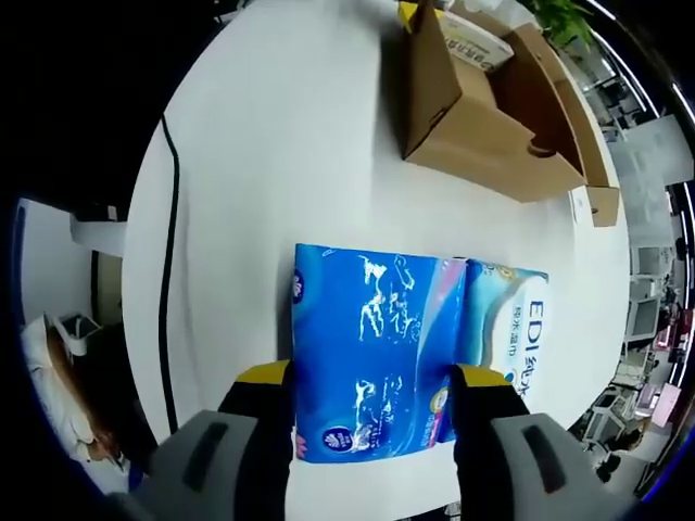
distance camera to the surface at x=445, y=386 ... 11.4 cm
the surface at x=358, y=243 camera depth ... 16.6 cm
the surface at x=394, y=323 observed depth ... 10.8 cm
